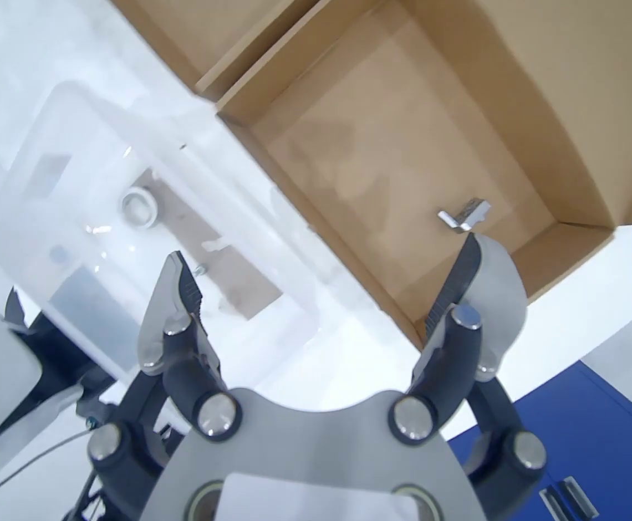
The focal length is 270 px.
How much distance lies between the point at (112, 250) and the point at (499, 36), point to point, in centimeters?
45.8 cm
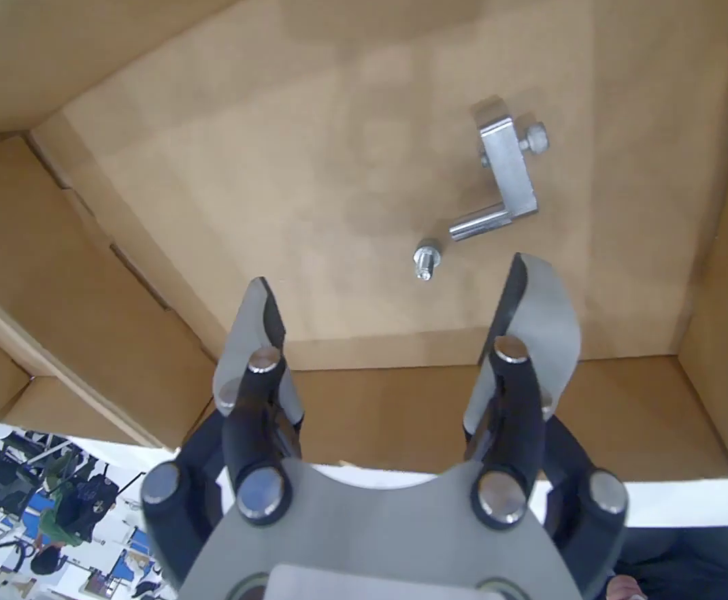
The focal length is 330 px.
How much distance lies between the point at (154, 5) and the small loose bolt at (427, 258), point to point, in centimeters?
13.3 cm
